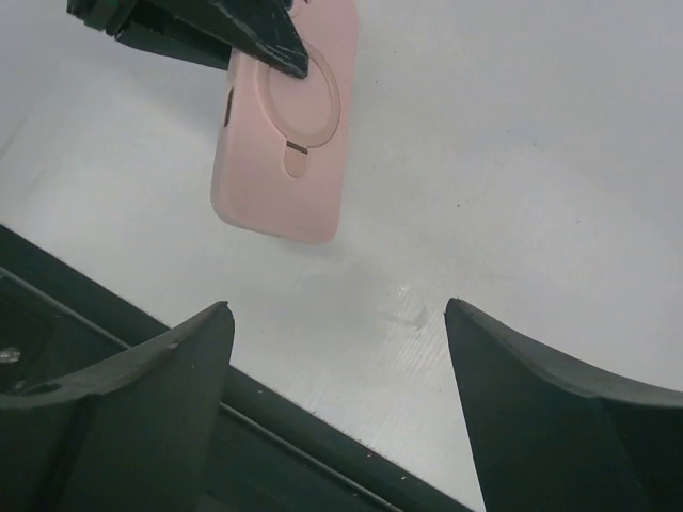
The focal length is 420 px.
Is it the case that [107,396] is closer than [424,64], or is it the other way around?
[107,396]

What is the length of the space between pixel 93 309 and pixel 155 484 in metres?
0.318

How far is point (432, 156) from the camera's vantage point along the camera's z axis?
36.4 cm

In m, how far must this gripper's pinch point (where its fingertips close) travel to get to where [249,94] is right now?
0.112

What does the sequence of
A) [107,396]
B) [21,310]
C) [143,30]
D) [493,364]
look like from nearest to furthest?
[107,396] < [493,364] < [143,30] < [21,310]

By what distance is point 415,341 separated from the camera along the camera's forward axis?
35.5cm

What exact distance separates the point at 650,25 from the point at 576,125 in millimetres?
116

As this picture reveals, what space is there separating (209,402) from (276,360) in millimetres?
234

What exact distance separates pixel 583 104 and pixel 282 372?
0.355 m

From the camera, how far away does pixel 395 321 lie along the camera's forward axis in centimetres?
35.5

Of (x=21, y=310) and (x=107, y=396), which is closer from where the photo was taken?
(x=107, y=396)

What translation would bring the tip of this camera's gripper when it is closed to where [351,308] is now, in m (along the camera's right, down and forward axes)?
(0.009, 0.023, 0.206)

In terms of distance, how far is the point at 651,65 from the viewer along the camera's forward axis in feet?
1.219

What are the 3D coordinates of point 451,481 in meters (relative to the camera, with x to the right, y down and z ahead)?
(0.092, 0.185, 0.348)

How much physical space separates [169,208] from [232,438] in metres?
0.203

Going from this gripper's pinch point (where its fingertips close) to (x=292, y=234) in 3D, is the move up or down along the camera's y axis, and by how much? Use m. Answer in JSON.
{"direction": "up", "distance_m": 0.032}

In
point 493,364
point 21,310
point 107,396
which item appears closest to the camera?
point 107,396

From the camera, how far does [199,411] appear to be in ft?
0.373

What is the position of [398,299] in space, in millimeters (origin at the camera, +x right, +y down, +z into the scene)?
(48, 32, 357)

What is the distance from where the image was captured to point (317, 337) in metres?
0.354

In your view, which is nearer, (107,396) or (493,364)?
(107,396)

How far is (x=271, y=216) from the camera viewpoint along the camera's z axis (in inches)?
8.35

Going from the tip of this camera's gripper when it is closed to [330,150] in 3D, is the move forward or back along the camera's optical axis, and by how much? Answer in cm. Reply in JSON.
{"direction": "forward", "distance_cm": 8.3}

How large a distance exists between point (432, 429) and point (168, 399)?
0.302 metres

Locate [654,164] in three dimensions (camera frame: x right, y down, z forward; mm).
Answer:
(277, -86, 366)

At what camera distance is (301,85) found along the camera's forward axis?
213 millimetres

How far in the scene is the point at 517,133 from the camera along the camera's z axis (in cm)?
36.6
